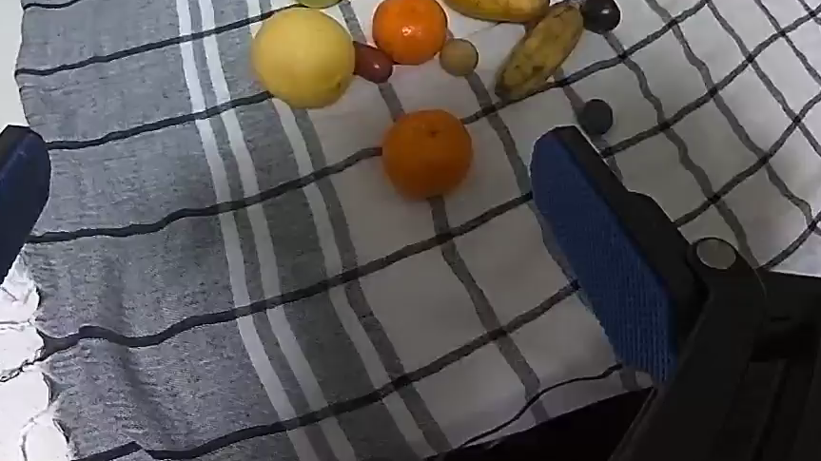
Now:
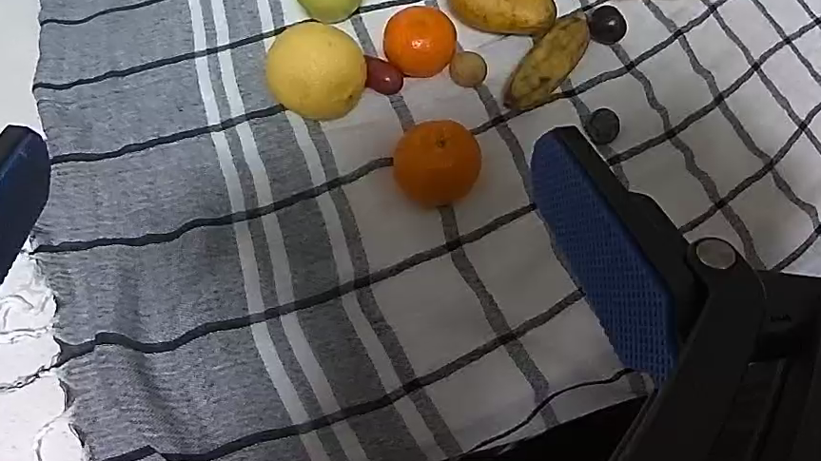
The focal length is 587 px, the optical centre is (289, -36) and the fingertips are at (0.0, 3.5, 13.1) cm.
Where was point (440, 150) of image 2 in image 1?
[430, 140]
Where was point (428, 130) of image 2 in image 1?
[419, 120]
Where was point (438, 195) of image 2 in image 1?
[428, 186]
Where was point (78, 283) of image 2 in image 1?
[61, 275]
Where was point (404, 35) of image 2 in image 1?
[394, 21]
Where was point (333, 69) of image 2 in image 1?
[321, 56]
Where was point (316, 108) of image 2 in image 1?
[303, 96]
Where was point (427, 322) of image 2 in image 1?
[417, 317]
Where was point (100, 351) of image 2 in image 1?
[84, 345]
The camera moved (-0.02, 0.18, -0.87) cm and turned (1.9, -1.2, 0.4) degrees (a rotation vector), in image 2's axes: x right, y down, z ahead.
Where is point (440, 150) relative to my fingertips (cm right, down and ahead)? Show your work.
In image 1: (430, 140)
Lens distortion: too large to triangulate
Depth ≈ 28.3 cm
Right of the camera ≈ 7.7 cm
Down from the camera ≈ 9.5 cm
Offset = (right, down, depth) − fingertips = (7.7, 9.5, 28.3) − (0.0, 3.5, 13.1) = (7.7, 6.0, 15.2) cm
Would the fingertips close on that exact spot? no
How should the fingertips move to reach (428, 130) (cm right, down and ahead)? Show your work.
In image 1: (419, 120)
Lens distortion: too large to triangulate
Depth ≈ 29.3 cm
Right of the camera ≈ 7.3 cm
Down from the camera ≈ 8.7 cm
Offset = (right, down, depth) − fingertips = (7.3, 8.7, 29.3) − (0.0, 3.5, 13.1) = (7.3, 5.2, 16.2) cm
Would the fingertips close on that exact spot? no
